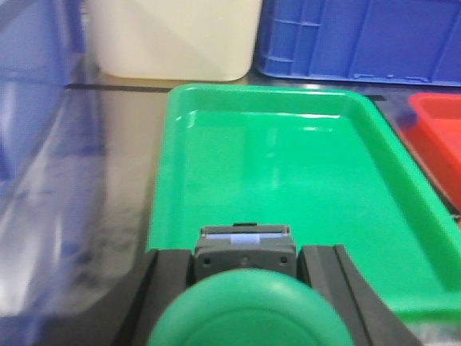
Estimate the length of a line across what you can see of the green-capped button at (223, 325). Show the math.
Real span ~ 3.7 cm
Edges: (155, 325), (345, 325)
Span in pixels = 345 - 155 = 190 px
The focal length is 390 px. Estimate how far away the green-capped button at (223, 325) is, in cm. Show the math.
Depth = focal length * real span / span in pixels = 390 * 3.7 / 190 = 7.6 cm
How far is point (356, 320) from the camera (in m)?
0.084
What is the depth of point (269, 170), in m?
0.432
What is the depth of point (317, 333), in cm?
7.1
